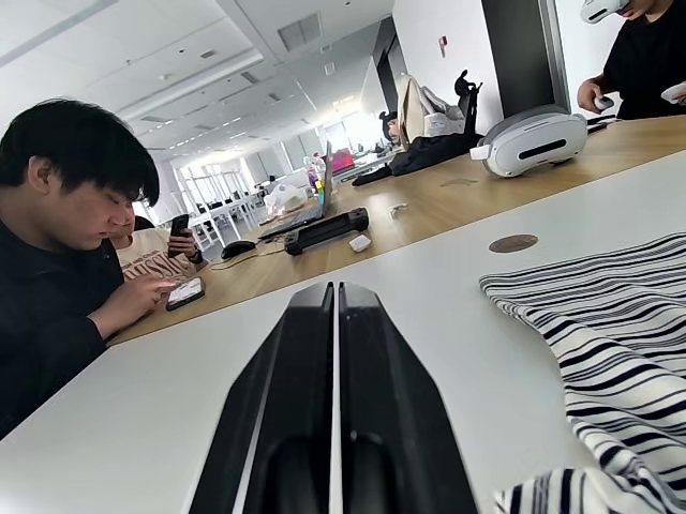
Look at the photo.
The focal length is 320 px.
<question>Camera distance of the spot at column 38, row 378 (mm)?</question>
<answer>502 millimetres.</answer>
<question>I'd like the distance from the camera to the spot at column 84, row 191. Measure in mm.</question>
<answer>528 millimetres.</answer>
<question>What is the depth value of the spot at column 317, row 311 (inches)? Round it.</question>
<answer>3 inches.</answer>
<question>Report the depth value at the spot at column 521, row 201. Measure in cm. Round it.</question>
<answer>51 centimetres.</answer>
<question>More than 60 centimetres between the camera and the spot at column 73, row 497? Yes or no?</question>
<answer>No.</answer>
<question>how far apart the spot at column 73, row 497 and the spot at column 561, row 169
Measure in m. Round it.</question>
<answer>0.78 metres.</answer>
